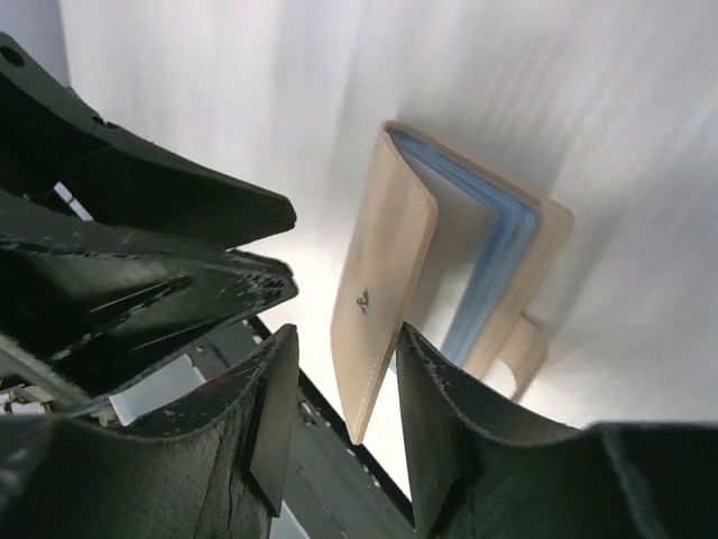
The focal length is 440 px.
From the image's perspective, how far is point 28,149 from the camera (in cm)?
15.7

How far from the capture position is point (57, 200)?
0.164 meters

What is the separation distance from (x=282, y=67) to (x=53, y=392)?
17.6cm

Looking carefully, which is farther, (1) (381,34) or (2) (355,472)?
(2) (355,472)

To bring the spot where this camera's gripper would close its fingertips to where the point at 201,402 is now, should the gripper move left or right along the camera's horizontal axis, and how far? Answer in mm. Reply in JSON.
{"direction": "left", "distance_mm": 26}

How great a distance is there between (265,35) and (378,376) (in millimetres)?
185

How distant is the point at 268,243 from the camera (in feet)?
0.908

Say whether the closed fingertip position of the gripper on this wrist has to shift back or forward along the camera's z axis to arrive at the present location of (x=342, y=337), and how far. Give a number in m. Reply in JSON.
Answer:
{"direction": "forward", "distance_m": 0.043}

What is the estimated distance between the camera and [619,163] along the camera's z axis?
0.123 metres

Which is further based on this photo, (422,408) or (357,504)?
(357,504)

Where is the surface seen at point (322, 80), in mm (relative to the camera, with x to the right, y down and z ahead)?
(-17, -90, 204)

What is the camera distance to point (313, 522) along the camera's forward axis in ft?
1.054

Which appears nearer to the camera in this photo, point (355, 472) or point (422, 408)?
point (422, 408)

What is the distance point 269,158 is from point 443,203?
0.123 metres

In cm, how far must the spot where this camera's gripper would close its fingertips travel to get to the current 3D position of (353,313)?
3.1

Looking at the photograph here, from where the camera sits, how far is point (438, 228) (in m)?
0.175

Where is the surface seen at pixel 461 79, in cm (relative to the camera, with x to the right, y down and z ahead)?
(3.6, -6.8, 15.2)

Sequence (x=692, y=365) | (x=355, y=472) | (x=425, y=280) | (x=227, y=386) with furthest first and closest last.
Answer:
1. (x=355, y=472)
2. (x=425, y=280)
3. (x=692, y=365)
4. (x=227, y=386)

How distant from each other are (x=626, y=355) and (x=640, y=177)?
0.054 metres

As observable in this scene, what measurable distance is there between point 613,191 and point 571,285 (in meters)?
0.032

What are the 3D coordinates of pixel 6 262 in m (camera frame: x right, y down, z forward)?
(-0.100, -0.003, 0.123)

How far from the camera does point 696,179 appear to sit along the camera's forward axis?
11.1 cm

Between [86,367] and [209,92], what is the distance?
0.205 metres

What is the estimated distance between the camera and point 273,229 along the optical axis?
0.192 m

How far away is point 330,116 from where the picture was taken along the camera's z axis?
0.676 ft

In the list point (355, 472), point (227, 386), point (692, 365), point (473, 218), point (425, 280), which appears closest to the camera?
point (227, 386)

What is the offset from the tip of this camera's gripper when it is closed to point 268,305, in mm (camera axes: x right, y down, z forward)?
(-28, -9, 7)
